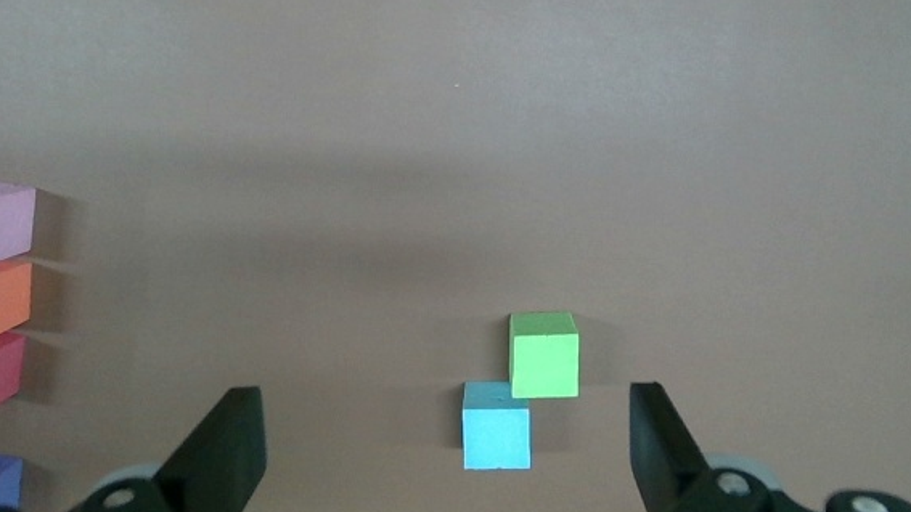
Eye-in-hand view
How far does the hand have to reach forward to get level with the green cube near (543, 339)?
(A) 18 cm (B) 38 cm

(B)

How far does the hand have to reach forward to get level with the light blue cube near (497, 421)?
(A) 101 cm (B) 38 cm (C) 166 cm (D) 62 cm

(B)

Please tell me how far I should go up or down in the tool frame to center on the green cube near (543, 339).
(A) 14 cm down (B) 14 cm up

(A)

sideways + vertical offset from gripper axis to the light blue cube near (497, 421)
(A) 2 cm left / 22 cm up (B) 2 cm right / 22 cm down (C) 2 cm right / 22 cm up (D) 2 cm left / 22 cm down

(B)

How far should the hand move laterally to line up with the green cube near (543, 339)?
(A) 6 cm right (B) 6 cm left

(A)

